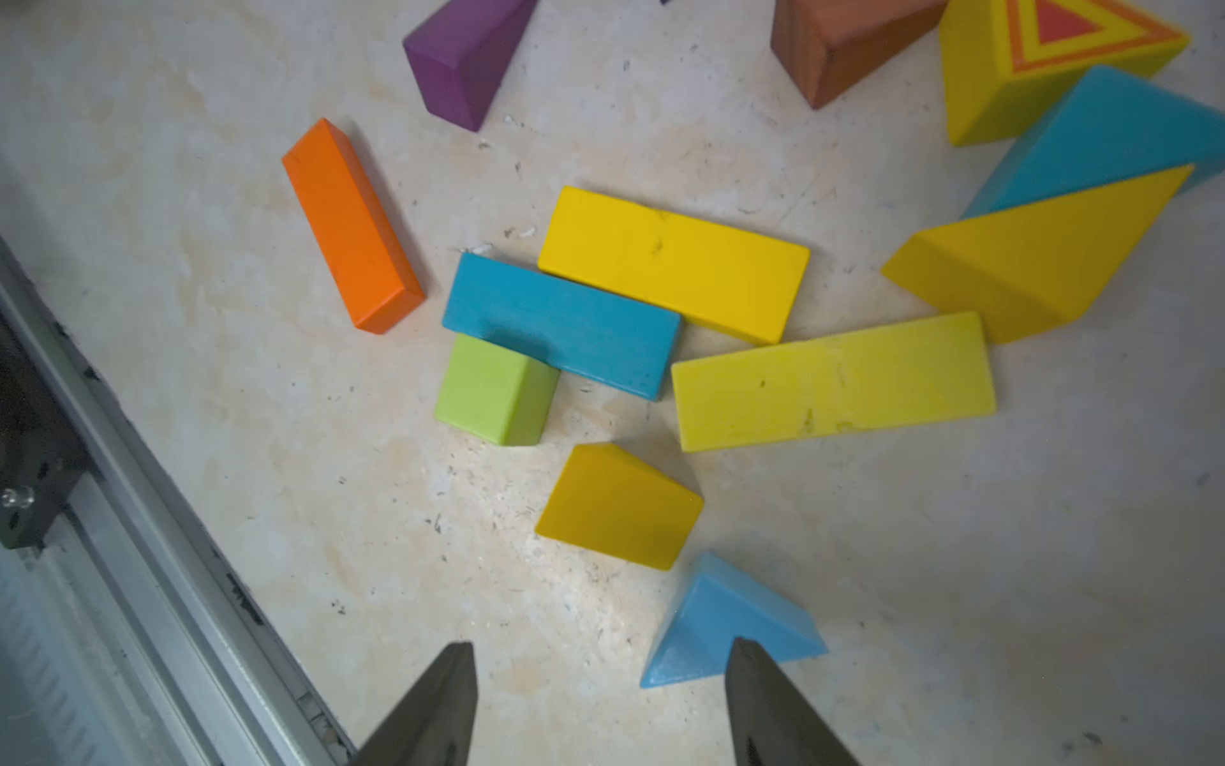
Give an estimate of the distance between the blue triangle at [1053, 163] and the light-blue cube at [593, 333].
A straight line from the blue triangle at [1053, 163] to the light-blue cube at [593, 333] would be 12.9 centimetres long.

The green cube at [495, 397] — how wide is it in reality?
The true width of the green cube at [495, 397] is 3.8 centimetres.

will need to grip the light-blue cube at [593, 333], how wide is it
Edge to edge, the light-blue cube at [593, 333] spans 2.9 centimetres.

Distance between the painted yellow triangle at [1023, 264] and the green cube at [495, 397] please
The real-world distance between the painted yellow triangle at [1023, 264] and the green cube at [495, 397] is approximately 15.0 centimetres.

